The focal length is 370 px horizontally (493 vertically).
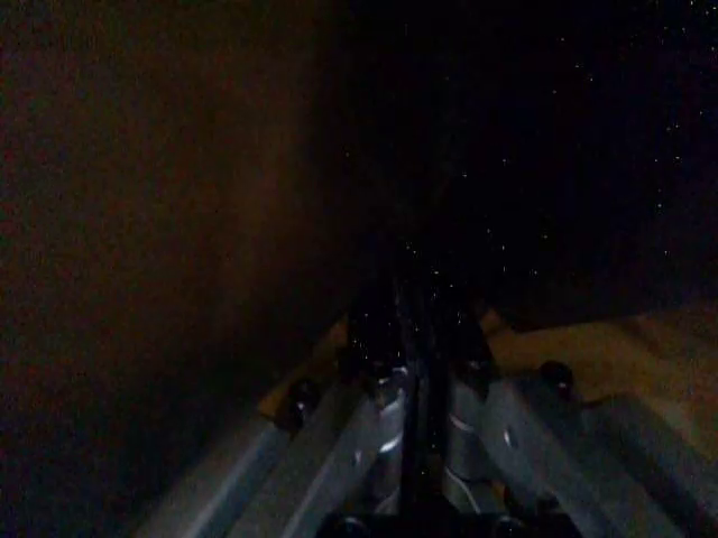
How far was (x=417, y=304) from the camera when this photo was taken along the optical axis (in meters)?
0.109
